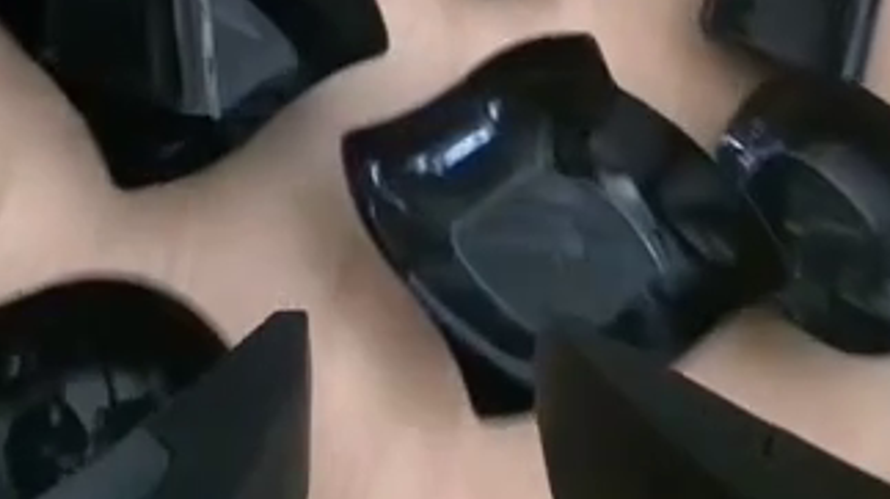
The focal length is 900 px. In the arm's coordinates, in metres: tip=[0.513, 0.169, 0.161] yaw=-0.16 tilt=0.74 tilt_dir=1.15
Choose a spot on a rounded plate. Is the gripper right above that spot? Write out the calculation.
Rounded plate: at (26, 398)
Where the gripper would land: (243, 468)
Offset right in the picture: about -0.058 m
Offset up in the picture: about 0.014 m
Picture right, in the arm's axes = (cos(yaw), sin(yaw)) = (cos(-0.16), sin(-0.16)) = (0.987, -0.159)
Picture up, in the arm's axes = (-sin(yaw), cos(yaw)) = (0.159, 0.987)
Move = offset right * picture right + offset up * picture up = -0.058 * (0.987, -0.159) + 0.014 * (0.159, 0.987) = (-0.055, 0.023) m
Goal = tip + move = (0.513, 0.169) + (-0.055, 0.023) = (0.458, 0.192) m
Length of the move = sqrt((-0.055)^2 + 0.023^2) = 0.060 m
Lined up (within 0.02 m)? 0.060 >= 0.02, so no
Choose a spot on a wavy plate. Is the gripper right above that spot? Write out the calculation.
Wavy plate: at (568, 246)
Where the gripper would land: (243, 468)
Offset right in the picture: about 0.082 m
Offset up in the picture: about 0.056 m
Picture right, in the arm's axes = (cos(yaw), sin(yaw)) = (cos(-0.16), sin(-0.16)) = (0.987, -0.159)
Picture up, in the arm's axes = (-sin(yaw), cos(yaw)) = (0.159, 0.987)
Move = offset right * picture right + offset up * picture up = 0.082 * (0.987, -0.159) + 0.056 * (0.159, 0.987) = (0.090, 0.042) m
Goal = tip + move = (0.513, 0.169) + (0.090, 0.042) = (0.603, 0.211) m
Length of the move = sqrt(0.090^2 + 0.042^2) = 0.099 m
Lined up (within 0.02 m)? 0.099 >= 0.02, so no
